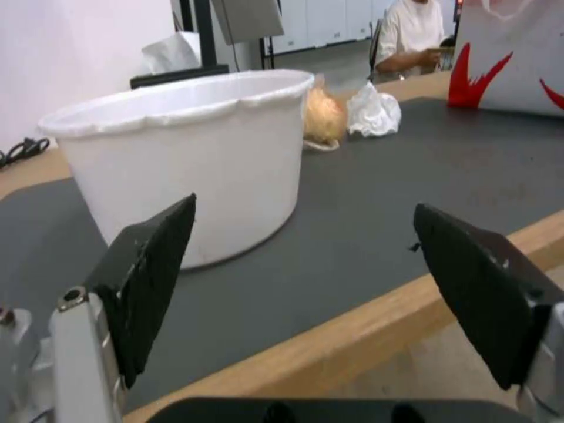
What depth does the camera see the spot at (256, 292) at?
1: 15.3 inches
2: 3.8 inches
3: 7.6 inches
3
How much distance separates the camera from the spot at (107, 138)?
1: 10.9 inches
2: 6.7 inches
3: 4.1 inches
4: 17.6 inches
2
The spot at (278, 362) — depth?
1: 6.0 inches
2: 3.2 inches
1
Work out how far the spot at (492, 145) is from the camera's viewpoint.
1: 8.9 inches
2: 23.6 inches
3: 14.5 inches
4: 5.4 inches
3
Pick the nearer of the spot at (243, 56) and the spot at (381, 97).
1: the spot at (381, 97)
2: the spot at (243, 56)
1
